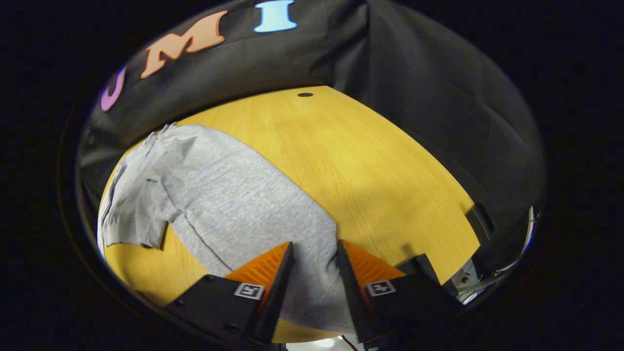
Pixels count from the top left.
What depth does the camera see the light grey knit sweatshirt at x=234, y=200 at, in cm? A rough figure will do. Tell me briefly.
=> 19 cm, roughly.
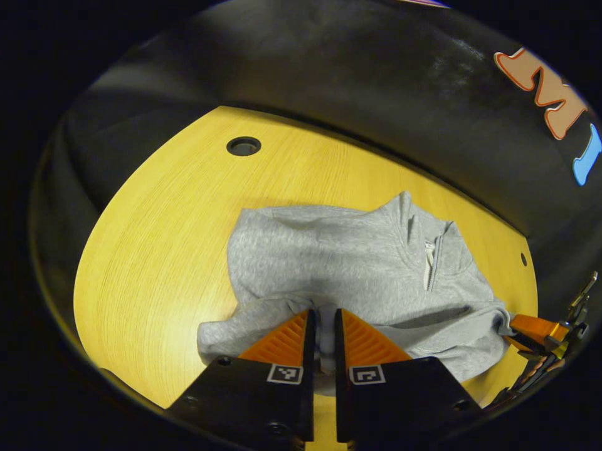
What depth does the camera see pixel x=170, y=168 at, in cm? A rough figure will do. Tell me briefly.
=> 23 cm, roughly.
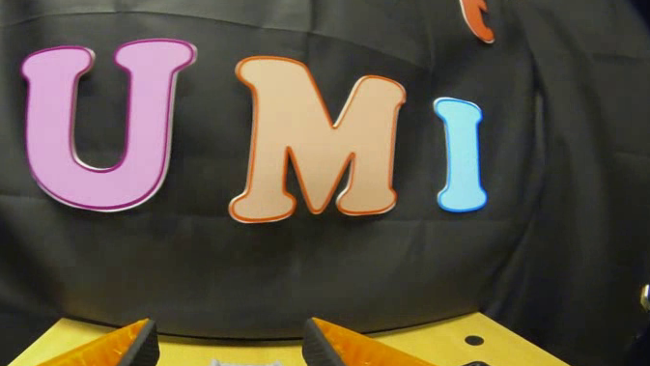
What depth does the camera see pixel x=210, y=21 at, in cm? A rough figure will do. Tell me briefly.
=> 47 cm, roughly.
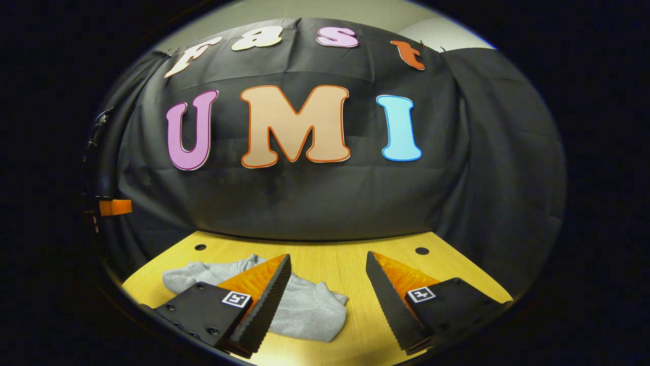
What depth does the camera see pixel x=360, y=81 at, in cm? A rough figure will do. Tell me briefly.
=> 46 cm, roughly.
